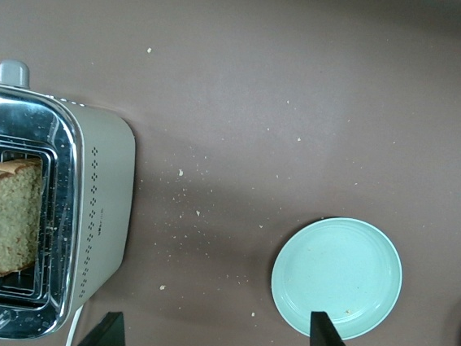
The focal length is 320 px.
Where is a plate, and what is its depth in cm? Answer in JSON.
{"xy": [337, 268], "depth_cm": 49.3}
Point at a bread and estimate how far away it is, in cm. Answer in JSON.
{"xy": [9, 186], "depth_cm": 27.6}
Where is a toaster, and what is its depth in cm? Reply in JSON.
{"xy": [83, 144], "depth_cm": 29.7}
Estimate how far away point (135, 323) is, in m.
0.51
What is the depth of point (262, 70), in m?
0.45
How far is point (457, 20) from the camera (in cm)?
43.8
